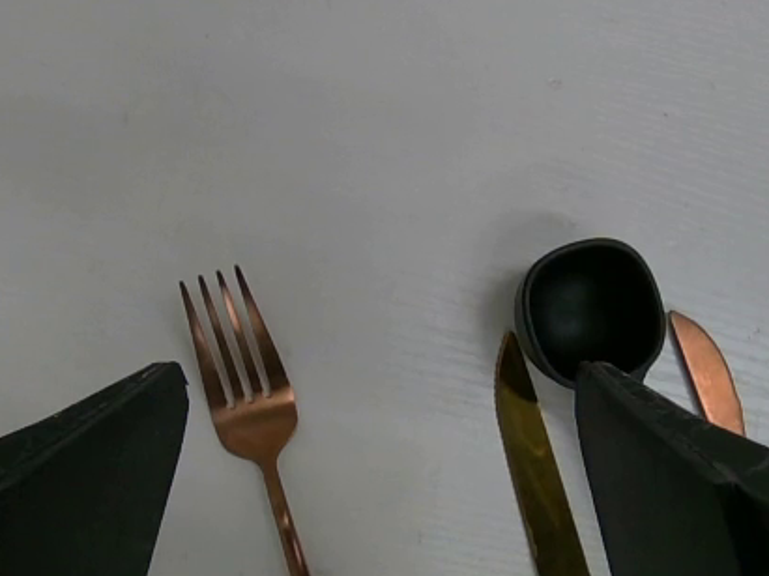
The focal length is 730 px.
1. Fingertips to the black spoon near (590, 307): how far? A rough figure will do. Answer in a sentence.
Measured at the fingertips, my distance to the black spoon near (590, 307) is 4 inches.
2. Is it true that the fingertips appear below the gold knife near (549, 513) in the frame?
No.
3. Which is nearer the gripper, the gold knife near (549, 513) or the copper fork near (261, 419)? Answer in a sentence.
Between the copper fork near (261, 419) and the gold knife near (549, 513), the closer to the fingers is the copper fork.
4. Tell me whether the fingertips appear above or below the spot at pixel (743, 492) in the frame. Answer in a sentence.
In the frame, the fingertips are above the spot at pixel (743, 492).
